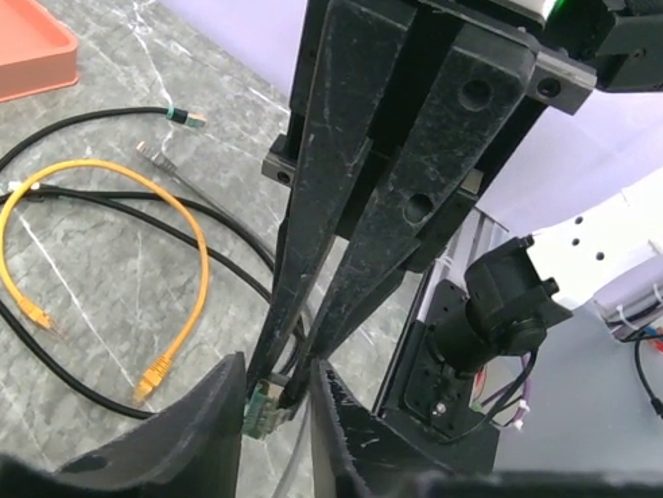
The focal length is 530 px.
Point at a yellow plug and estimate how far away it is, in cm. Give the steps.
Position in the image: (158, 370)
Endpoints: (134, 398), (171, 357)
Size in the image = √((171 - 134)² + (398 - 357)²) = 55 px
Actual size ≈ 4.2 cm
Depth = focal length × actual size / size in the image = 530 × 4.2 / 55 = 40.5 cm
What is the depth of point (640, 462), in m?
0.616
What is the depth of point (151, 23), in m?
0.655
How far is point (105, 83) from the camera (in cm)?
55.8
